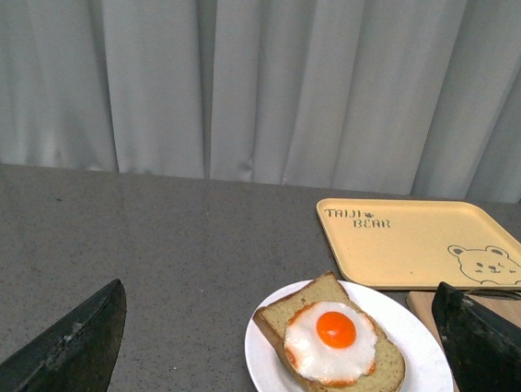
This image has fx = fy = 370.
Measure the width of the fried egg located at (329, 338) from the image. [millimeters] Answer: About 86 mm
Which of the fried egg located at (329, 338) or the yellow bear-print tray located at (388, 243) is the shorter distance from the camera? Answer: The fried egg
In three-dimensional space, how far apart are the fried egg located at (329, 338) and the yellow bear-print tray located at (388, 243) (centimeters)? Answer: About 30.3 cm
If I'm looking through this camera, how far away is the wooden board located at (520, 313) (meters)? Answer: About 0.459 m
